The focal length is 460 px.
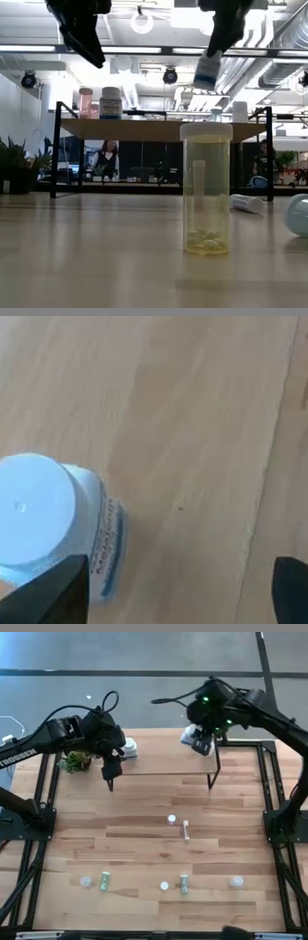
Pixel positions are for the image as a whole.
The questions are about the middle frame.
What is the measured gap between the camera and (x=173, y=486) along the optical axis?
23.2 cm

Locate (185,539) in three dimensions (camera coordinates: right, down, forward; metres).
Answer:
(0.015, 0.034, 0.222)

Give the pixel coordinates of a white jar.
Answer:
(33, 517)

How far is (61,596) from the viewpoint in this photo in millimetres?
80

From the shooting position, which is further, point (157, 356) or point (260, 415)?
point (157, 356)

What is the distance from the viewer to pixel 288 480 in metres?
0.38

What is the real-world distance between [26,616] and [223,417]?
186 millimetres

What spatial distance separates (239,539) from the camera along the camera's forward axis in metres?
0.22

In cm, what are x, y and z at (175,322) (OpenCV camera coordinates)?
(1.2, -8.3, 26.4)

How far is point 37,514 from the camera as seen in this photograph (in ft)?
0.49

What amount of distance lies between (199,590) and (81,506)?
0.09m

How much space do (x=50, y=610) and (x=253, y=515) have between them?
16.0 cm

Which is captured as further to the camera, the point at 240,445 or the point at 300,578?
the point at 240,445

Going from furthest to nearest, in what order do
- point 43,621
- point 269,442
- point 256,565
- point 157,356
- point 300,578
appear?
1. point 256,565
2. point 157,356
3. point 269,442
4. point 300,578
5. point 43,621

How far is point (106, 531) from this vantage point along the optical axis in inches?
7.26

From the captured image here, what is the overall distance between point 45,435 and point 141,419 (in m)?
0.05

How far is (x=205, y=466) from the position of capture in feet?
0.76

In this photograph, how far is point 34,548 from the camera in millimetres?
146
